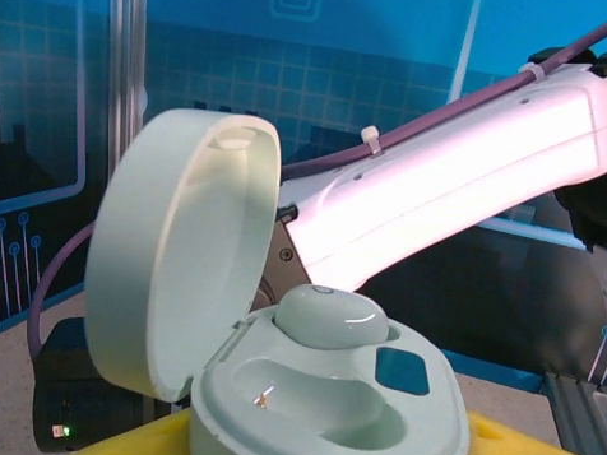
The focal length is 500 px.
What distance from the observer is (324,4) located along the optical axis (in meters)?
0.702

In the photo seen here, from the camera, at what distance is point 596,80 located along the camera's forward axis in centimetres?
24.2

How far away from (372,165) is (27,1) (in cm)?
58.7

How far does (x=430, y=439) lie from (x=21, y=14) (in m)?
0.728

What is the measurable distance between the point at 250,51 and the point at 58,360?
0.600 m

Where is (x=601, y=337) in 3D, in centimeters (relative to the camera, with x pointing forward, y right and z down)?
(68.8, 43.0, 15.8)

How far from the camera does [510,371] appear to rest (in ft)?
2.417

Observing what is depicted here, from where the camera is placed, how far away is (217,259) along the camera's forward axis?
9.9 centimetres

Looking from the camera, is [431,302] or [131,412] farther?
[431,302]

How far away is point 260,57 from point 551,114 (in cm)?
57.0

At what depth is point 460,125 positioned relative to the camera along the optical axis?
25.4 centimetres

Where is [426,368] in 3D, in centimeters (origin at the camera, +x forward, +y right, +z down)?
(7.8, 2.0, 2.3)

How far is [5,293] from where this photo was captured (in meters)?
0.686

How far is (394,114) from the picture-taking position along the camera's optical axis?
70.7 centimetres

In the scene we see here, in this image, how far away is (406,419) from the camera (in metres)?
0.063

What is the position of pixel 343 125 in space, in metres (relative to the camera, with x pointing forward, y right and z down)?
(0.733, 0.059, -0.148)

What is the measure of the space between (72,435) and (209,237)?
20.9 cm

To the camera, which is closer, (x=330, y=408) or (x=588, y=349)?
(x=330, y=408)

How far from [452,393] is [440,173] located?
0.184 metres

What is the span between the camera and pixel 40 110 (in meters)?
0.683

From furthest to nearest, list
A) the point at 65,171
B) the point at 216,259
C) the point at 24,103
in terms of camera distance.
the point at 65,171 → the point at 24,103 → the point at 216,259

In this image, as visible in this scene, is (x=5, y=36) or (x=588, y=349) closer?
(x=5, y=36)

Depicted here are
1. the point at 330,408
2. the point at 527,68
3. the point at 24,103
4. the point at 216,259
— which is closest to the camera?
the point at 330,408
